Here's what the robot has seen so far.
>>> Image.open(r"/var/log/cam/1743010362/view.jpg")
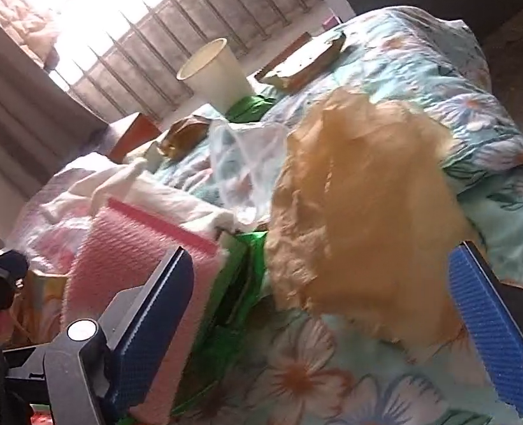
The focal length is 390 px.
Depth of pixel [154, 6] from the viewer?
The depth is 205.4 cm.

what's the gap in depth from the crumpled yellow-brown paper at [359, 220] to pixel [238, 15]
Roughly 196.7 cm.

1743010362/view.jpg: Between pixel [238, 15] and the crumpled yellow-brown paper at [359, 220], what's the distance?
Roughly 230.0 cm.

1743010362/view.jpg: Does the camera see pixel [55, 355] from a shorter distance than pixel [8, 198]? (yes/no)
Yes

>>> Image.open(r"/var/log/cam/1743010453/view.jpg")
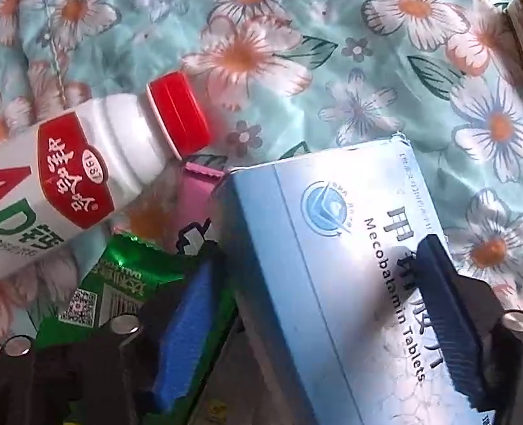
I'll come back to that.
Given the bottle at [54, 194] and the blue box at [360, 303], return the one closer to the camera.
Closer: the blue box

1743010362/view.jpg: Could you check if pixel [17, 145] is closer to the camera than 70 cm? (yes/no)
No

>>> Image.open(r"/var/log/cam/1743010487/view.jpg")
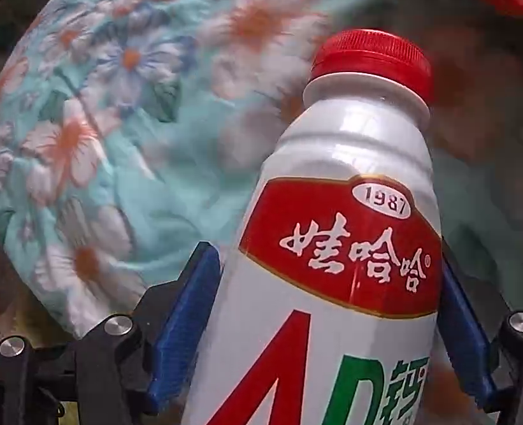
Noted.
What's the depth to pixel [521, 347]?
Its depth is about 6.5 cm.

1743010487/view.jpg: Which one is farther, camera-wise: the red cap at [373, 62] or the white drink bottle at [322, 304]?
The red cap is further away.

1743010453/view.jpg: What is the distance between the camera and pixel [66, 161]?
Approximately 16.2 cm.

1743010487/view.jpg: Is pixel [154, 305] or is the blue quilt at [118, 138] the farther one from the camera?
The blue quilt at [118, 138].

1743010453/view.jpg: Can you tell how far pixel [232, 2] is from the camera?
Approximately 22.2 cm.

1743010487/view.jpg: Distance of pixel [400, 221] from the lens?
Maybe 8.5 cm.

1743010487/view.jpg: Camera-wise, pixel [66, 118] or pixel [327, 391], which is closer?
Pixel [327, 391] is in front.

